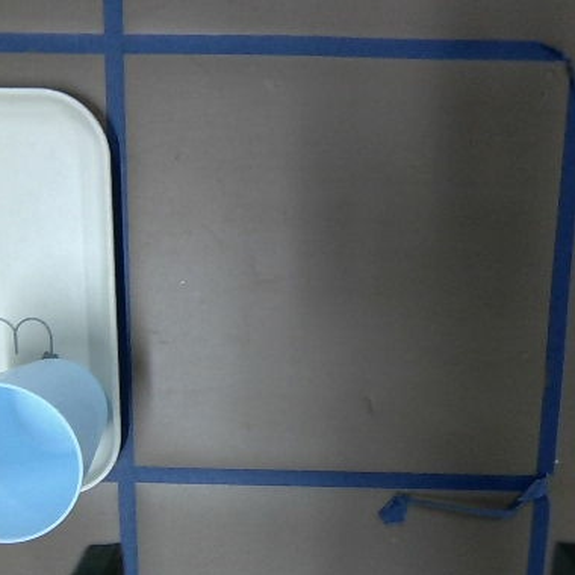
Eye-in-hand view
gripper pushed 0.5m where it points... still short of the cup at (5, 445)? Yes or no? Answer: No
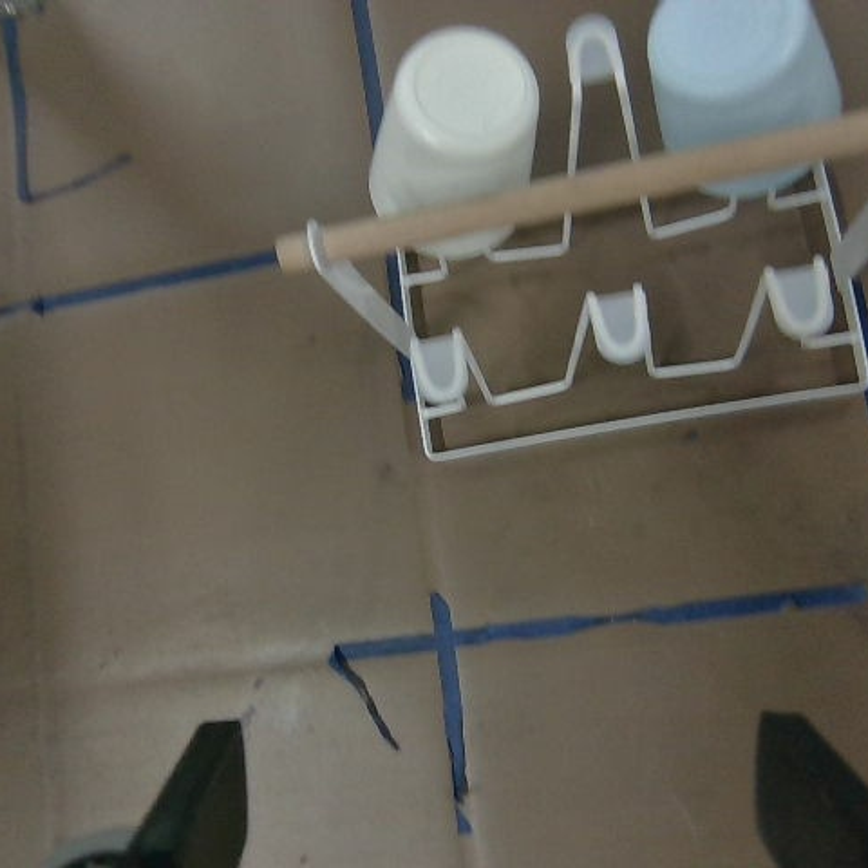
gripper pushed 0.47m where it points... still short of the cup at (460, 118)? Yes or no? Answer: No
